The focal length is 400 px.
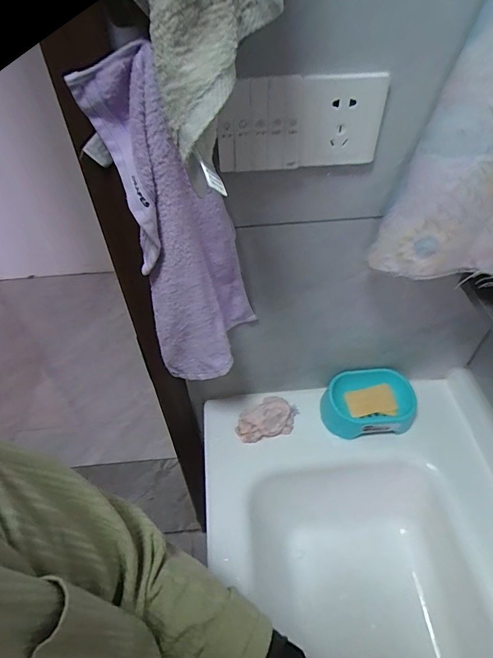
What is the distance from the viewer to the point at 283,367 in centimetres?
74.4

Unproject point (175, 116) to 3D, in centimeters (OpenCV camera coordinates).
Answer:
(-5.0, -14.9, 28.5)

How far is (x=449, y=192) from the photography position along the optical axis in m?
0.406

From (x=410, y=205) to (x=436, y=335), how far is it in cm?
32.9

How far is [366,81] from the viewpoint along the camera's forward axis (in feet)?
1.295

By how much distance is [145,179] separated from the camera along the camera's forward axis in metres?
0.393

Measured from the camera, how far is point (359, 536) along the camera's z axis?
0.708 metres

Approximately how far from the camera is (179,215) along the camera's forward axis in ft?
1.379

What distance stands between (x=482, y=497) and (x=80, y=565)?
0.609 metres

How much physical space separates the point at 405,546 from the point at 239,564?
0.285 metres

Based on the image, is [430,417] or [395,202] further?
[430,417]

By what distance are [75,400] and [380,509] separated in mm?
1373

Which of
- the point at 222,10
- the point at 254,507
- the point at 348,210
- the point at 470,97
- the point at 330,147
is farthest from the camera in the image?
the point at 254,507

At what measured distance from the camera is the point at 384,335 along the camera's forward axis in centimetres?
69.0

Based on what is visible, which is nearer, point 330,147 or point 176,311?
point 330,147

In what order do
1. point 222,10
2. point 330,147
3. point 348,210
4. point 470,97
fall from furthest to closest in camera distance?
point 348,210
point 330,147
point 470,97
point 222,10

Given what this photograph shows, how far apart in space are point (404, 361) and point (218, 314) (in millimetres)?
385

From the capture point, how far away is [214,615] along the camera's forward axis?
0.357 meters

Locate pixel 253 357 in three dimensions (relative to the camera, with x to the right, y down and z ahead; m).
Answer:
(0.013, 0.050, 0.717)

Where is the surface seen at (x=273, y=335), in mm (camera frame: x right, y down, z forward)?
(46, 10, 680)

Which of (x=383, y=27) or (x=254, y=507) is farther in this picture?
(x=254, y=507)

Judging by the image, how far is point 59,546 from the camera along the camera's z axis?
272 mm

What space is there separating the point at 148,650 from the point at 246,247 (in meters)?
0.434
